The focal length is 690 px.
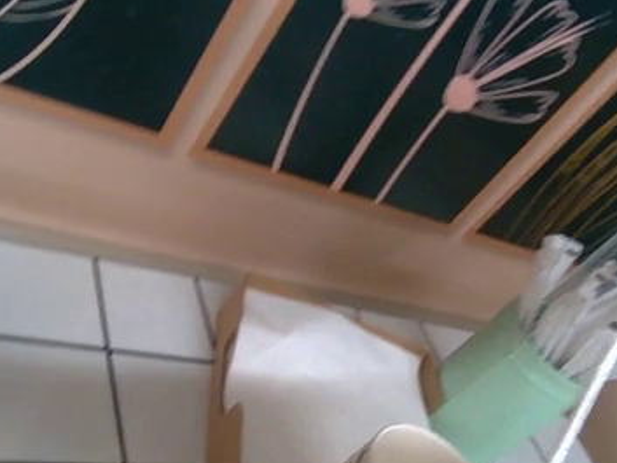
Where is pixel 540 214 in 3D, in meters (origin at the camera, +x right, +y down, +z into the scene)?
(0.264, -0.018, 0.810)

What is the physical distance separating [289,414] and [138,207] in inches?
9.07

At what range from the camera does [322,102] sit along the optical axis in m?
0.599

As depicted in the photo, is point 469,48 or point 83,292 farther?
point 469,48

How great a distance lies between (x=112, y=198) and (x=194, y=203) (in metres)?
0.075

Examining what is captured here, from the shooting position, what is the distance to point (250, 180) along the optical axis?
0.635 m

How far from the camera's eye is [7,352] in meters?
0.470

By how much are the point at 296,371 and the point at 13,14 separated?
1.094 feet

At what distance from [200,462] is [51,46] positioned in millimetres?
318

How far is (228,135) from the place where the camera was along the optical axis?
0.592 metres

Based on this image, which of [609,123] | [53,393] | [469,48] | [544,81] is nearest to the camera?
[53,393]

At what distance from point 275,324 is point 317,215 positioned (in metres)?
0.165

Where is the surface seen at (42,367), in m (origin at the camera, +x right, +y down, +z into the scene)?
(-0.190, 0.097, 0.477)

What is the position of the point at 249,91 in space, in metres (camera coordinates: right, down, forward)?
(-0.049, -0.112, 0.568)

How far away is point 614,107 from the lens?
2.358 feet

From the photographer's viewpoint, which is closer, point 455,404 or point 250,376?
point 250,376

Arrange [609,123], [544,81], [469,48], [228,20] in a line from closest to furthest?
[228,20] → [469,48] → [544,81] → [609,123]

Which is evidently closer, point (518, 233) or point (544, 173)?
point (544, 173)

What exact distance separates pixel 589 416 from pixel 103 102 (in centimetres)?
71.6

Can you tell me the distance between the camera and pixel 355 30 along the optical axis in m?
0.560

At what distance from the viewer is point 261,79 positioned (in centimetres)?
56.4

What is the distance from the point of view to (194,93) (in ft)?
1.815

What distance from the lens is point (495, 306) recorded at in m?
0.925
